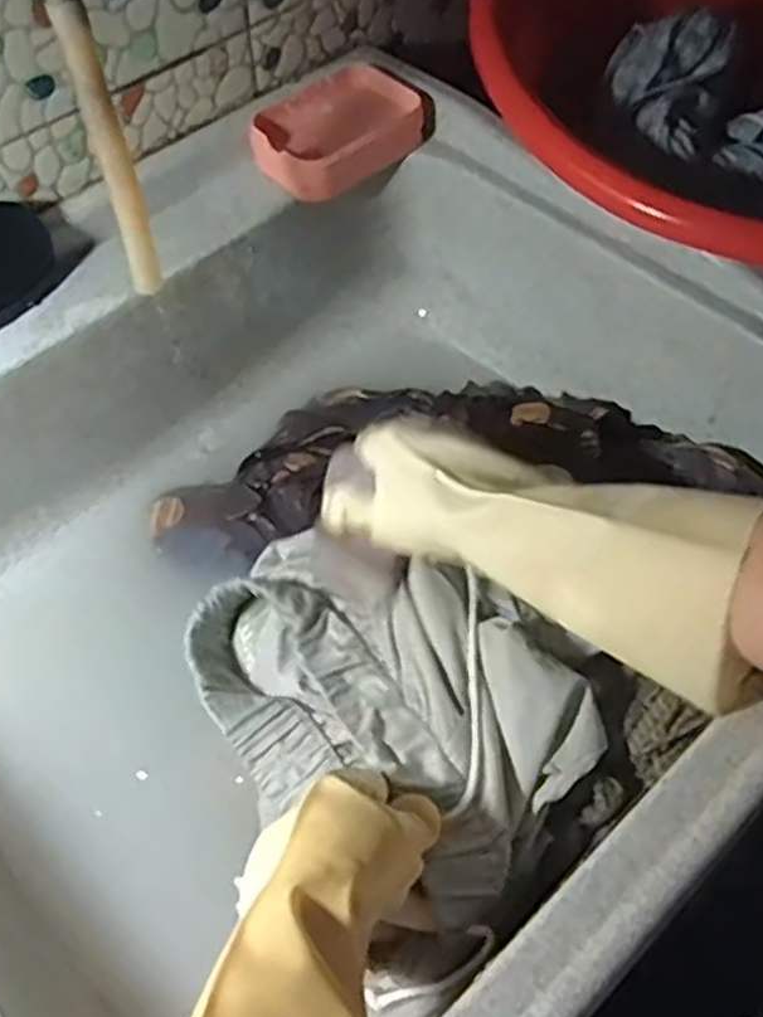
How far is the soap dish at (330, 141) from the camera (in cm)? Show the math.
Edge pixels: (265, 176), (418, 89)
True size ~ 13.7 cm
Size in the image = sqrt((418 - 265)**2 + (176 - 89)**2) = 176 px
Focal length ~ 870 px
Depth = focal length * true size / size in the image = 870 * 13.7 / 176 = 67.7 cm
